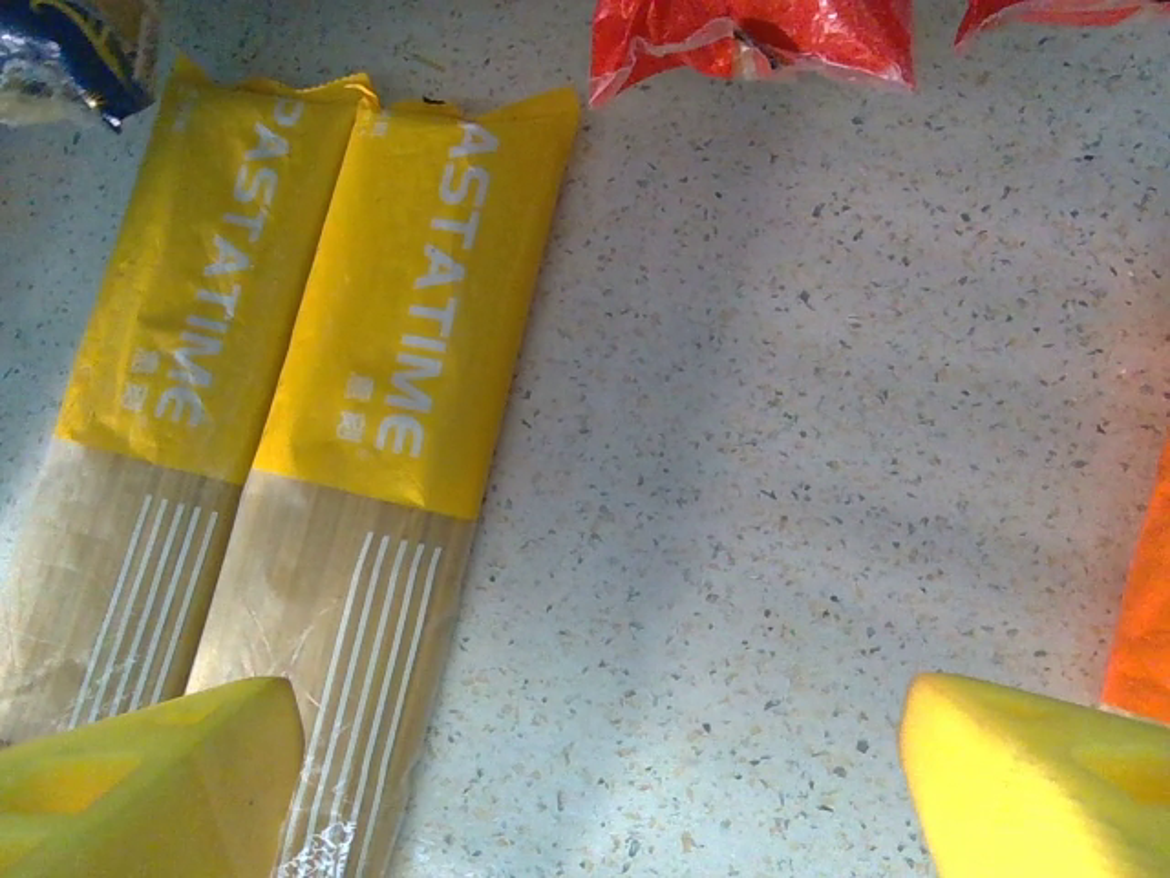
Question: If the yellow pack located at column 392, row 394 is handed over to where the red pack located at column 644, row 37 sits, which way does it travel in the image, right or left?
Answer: right

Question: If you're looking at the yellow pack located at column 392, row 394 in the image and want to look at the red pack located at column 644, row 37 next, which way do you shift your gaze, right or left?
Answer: right

